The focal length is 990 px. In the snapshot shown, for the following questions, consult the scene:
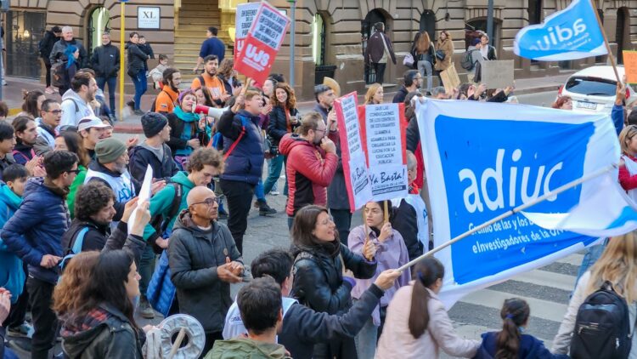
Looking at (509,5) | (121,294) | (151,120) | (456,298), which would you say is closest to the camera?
(121,294)

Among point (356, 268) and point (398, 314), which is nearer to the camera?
point (398, 314)

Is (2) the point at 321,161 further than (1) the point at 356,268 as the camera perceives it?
Yes

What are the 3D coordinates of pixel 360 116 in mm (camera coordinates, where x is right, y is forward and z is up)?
(300, 7090, 452)

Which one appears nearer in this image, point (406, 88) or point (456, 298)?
point (456, 298)

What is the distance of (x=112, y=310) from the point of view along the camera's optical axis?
4570 mm

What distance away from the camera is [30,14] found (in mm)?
26094

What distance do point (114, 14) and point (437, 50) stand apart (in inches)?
308

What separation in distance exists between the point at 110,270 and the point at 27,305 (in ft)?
12.3

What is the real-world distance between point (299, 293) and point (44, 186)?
84.8 inches

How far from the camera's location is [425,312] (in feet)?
17.6

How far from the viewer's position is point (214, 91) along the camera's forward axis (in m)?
13.7

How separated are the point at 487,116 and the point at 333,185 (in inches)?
148

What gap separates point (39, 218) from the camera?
6.87 meters

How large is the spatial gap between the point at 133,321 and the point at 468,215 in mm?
1982

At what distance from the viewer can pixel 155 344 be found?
4660 millimetres

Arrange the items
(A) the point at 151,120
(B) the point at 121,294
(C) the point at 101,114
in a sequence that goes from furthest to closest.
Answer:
(C) the point at 101,114 → (A) the point at 151,120 → (B) the point at 121,294

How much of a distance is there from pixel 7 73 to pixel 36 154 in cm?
1941

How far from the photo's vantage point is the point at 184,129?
1076cm

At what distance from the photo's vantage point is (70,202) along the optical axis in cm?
785

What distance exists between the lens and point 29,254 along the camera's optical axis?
22.6 feet

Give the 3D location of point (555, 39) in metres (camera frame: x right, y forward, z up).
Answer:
(1.81, 7.60, 1.07)

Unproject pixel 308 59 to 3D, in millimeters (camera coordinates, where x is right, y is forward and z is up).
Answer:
(-243, 24672, 2988)
